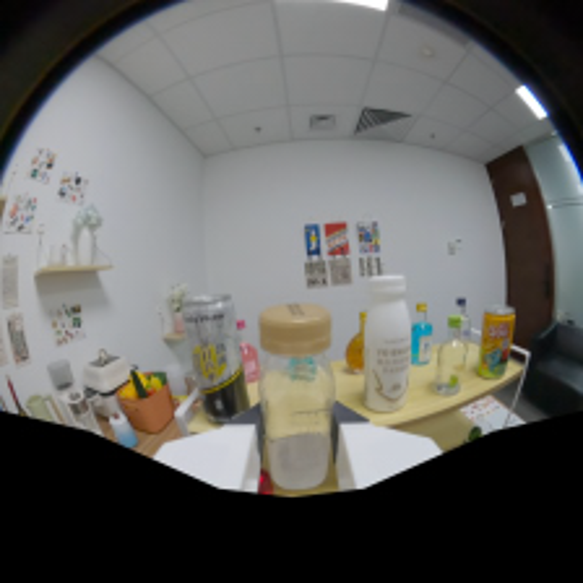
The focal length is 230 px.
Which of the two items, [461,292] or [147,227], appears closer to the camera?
[147,227]

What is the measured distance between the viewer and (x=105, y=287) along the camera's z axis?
0.80 m

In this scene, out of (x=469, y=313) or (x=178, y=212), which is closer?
(x=178, y=212)

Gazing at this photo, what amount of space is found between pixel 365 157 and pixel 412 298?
4.830 ft

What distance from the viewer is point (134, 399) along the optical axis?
53.4 cm

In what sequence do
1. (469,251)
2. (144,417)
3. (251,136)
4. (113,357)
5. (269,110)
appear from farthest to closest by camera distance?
(469,251) > (251,136) > (269,110) > (113,357) > (144,417)

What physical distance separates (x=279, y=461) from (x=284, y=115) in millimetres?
2111

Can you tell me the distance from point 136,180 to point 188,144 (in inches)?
36.83

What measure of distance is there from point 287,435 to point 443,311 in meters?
2.46

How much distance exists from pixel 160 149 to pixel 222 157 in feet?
2.98

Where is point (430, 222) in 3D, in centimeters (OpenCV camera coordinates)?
(140.7, -71.5, 191.0)

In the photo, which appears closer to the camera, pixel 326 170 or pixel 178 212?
pixel 178 212

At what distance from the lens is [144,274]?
1132 mm

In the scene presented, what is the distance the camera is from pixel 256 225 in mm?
2009

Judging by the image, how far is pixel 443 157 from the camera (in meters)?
1.82

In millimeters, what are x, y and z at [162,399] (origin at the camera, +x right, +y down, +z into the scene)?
(-440, 364, 622)

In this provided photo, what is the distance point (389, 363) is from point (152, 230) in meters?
1.49

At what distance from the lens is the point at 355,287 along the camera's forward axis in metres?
2.01

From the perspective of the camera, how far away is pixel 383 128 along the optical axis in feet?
5.34

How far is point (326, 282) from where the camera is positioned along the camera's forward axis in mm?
2018

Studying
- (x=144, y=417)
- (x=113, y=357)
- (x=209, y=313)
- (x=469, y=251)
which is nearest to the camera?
(x=209, y=313)

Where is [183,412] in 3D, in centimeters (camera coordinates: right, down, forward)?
(-11.9, 13.1, 20.4)

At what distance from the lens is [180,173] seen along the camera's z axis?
5.016 ft
